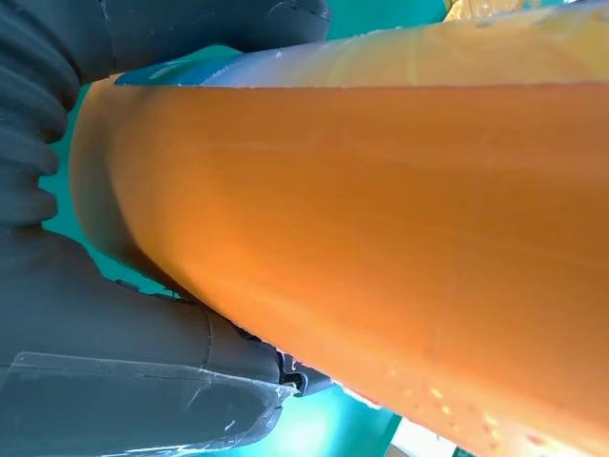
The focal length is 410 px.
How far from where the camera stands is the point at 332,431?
499mm

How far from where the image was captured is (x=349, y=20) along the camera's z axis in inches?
13.35

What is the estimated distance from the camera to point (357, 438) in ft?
1.79

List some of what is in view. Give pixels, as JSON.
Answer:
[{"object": "bottle", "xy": [429, 247]}]

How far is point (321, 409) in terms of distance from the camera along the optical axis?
470mm
